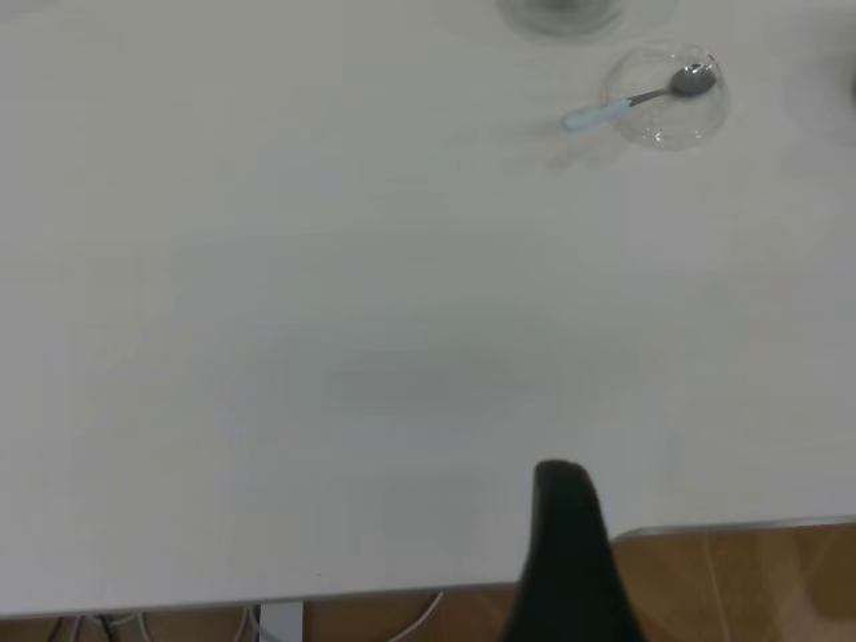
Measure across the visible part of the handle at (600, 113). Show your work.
Actual span ≈ 4.8 cm
Opposite edges: (565, 124), (630, 104)
Apparent span = √((630 − 565)² + (124 − 104)²) = 68 px
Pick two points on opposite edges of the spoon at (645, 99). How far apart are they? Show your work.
Actual span ≈ 11.6 cm
Opposite edges: (568, 129), (712, 73)
Apparent span = √((712 − 568)² + (129 − 73)²) = 155 px
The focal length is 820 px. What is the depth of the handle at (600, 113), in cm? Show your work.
Depth = focal length × actual span ÷ apparent span = 820 × 4.8 ÷ 68 = 57.9 cm
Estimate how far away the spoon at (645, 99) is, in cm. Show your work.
Depth = focal length × actual span ÷ apparent span = 820 × 11.6 ÷ 155 = 61.4 cm
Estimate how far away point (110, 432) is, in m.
0.48
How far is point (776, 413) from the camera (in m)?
0.49
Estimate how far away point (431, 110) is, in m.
0.59
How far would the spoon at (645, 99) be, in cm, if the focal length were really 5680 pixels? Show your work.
Depth = focal length × actual span ÷ apparent span = 5680 × 11.6 ÷ 155 = 425.1 cm
